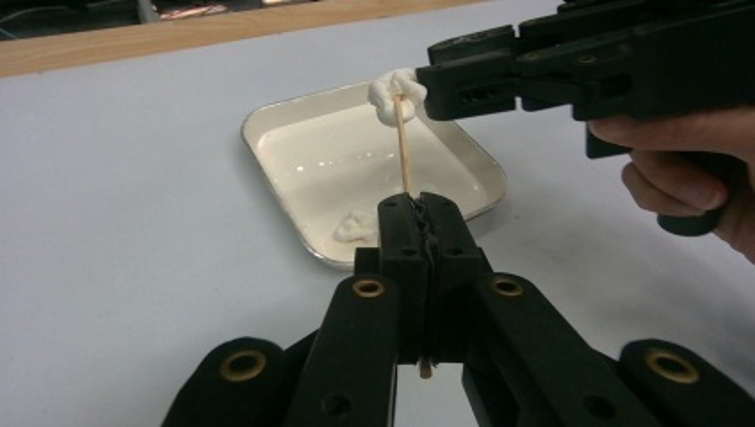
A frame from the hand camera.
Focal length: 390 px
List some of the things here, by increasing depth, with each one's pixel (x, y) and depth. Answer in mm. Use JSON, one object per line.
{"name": "white cotton ball", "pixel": [403, 84], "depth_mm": 169}
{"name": "white cotton ball", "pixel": [360, 225], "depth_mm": 249}
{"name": "white tray", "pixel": [324, 157], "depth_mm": 284}

